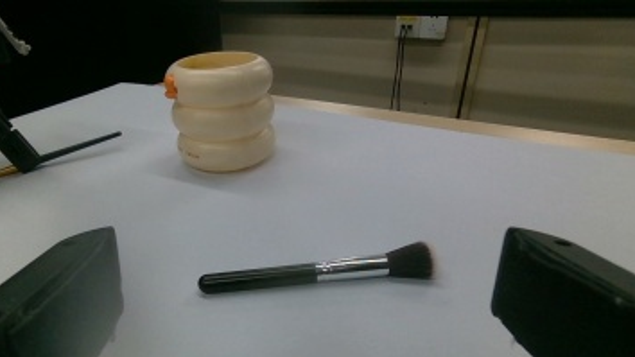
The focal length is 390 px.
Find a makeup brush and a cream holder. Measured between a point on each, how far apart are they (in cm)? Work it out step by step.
Makeup brush: at (406, 262), depth ≈ 24.3 cm
Cream holder: at (216, 81), depth ≈ 33.3 cm
Difference across the image ≈ 19.5 cm
Depth difference = 33.3 − 24.3 = 9.0 cm
Straight-line distance = √(difference across the image² + depth difference²) = √(19.5² + 9.0²) = 21.5 cm
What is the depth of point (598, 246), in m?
0.261
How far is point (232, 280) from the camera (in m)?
0.244
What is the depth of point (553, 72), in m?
1.261
